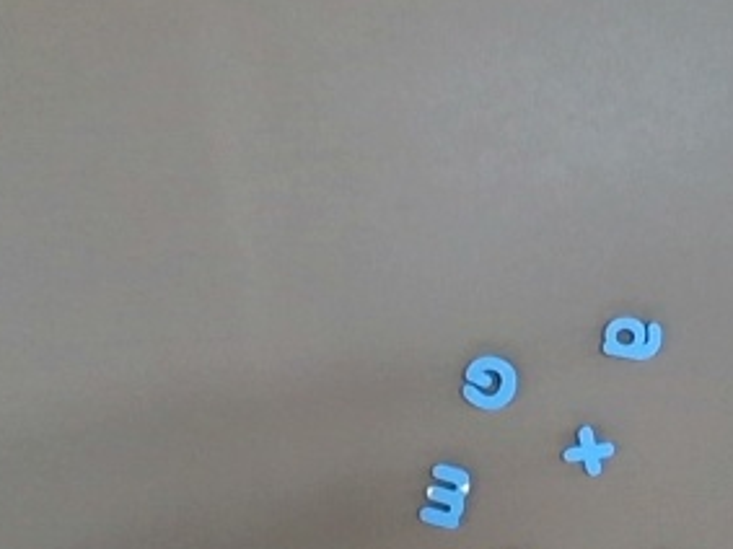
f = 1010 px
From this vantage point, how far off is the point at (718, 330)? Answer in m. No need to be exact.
Roughly 0.58 meters from the viewpoint.

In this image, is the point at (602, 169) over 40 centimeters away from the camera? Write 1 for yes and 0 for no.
1

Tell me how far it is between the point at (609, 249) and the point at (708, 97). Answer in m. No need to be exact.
I get 0.11 meters.

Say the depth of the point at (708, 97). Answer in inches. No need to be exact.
23 inches from the camera.

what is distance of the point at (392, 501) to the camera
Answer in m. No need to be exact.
I'd estimate 0.61 meters.

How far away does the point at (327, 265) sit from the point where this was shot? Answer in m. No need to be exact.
I'd say 0.60 meters.

